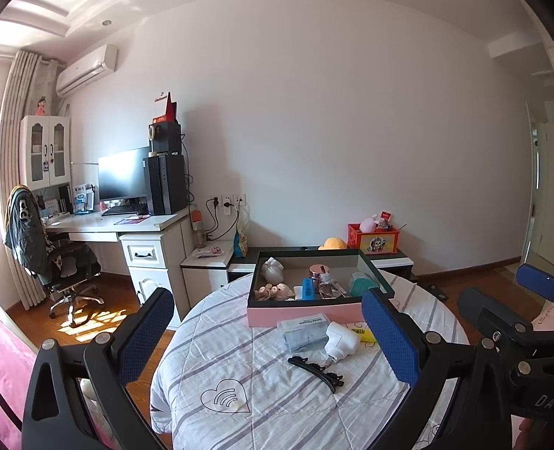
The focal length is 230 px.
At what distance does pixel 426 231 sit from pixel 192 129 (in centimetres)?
196.0

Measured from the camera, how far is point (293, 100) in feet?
4.497

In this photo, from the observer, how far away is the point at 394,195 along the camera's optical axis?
1.506m

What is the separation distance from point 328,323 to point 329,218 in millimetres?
1260

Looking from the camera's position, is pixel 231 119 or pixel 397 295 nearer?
pixel 397 295

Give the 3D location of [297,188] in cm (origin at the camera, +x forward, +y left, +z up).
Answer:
(151.3, -14.0, 24.3)

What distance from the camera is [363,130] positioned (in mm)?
1406

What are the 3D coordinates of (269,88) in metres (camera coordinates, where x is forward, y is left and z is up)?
(1.352, 0.038, 0.934)

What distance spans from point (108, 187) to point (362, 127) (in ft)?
6.332

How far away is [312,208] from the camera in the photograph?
1543 millimetres

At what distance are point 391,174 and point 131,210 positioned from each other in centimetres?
188.1

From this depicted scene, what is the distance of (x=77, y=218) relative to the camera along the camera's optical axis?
1340 mm

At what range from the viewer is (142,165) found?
133.3cm

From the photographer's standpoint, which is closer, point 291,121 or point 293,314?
point 293,314

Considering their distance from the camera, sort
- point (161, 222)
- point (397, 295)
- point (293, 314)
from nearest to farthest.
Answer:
point (293, 314), point (397, 295), point (161, 222)

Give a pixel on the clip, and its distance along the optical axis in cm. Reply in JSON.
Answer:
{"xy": [317, 372], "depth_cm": 26.6}

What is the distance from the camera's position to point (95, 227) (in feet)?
3.434

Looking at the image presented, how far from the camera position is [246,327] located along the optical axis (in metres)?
0.380
